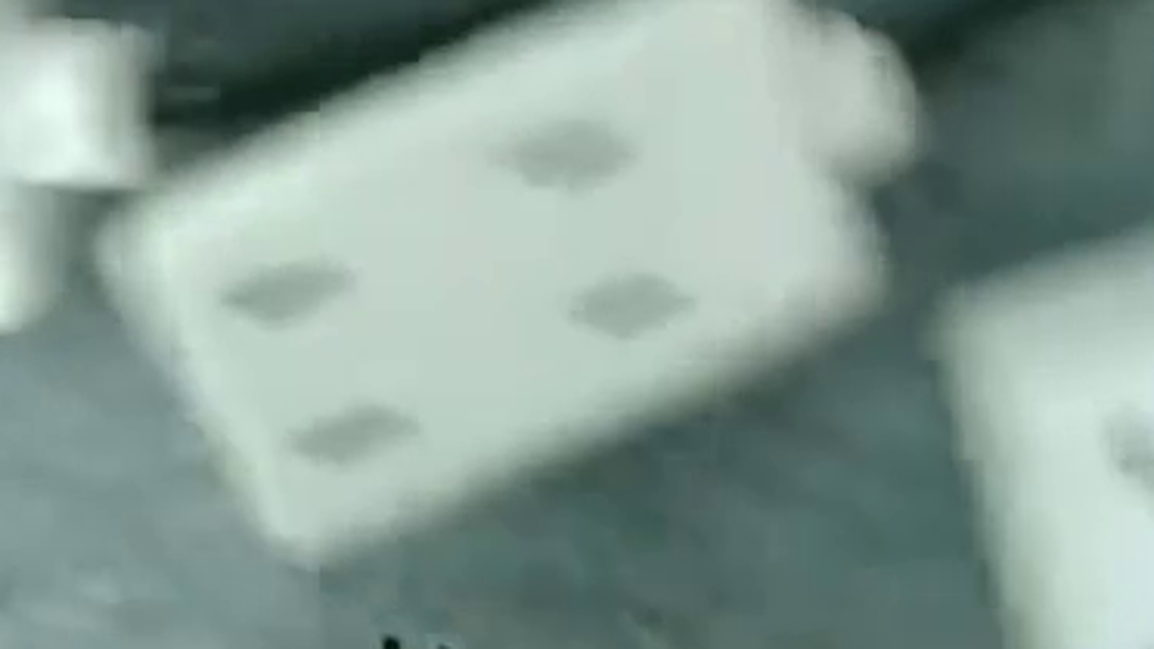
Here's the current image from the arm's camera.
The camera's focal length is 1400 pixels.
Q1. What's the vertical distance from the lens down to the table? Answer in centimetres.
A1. 12.2

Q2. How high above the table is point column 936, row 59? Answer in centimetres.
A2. 0.0

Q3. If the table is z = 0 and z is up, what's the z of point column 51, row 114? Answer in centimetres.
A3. 1.9

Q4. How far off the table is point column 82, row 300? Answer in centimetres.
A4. 0.0

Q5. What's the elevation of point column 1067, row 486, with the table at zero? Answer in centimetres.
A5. 2.0

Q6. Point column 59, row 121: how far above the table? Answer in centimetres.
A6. 1.9

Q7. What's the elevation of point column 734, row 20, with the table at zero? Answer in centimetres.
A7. 1.9

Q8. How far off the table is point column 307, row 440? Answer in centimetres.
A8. 2.4

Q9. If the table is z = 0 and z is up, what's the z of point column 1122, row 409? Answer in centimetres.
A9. 2.0

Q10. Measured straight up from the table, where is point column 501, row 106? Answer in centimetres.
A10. 2.2

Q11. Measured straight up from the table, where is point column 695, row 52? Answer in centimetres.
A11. 2.0

